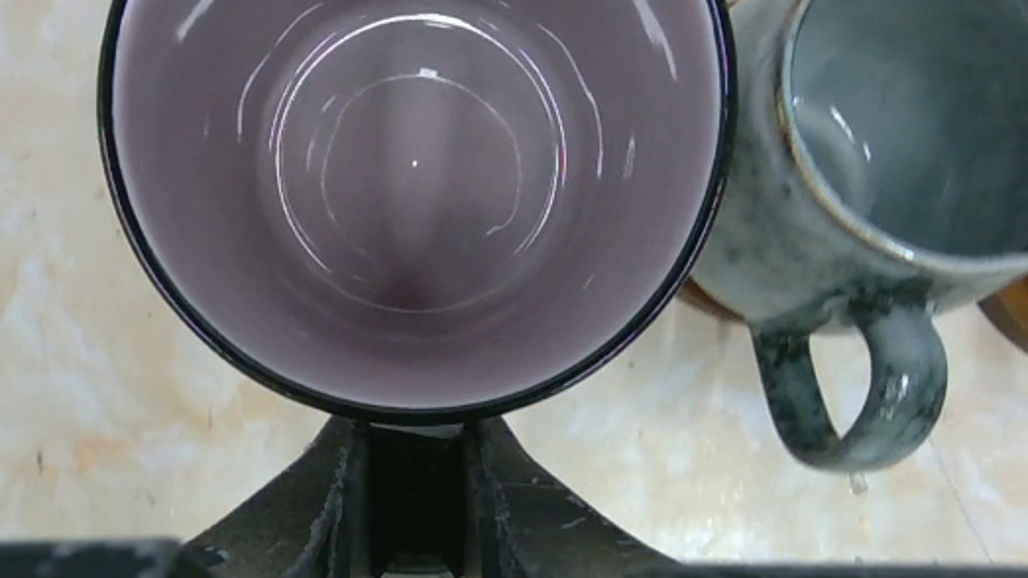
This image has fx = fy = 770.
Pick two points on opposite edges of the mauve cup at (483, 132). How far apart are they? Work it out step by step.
True size ≈ 9.2 cm
Edges: (101, 132), (730, 132)
Size in pixels = 730 − 101 = 629 px
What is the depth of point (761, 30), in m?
0.169
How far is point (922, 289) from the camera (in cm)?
16.4
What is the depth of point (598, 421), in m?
0.248
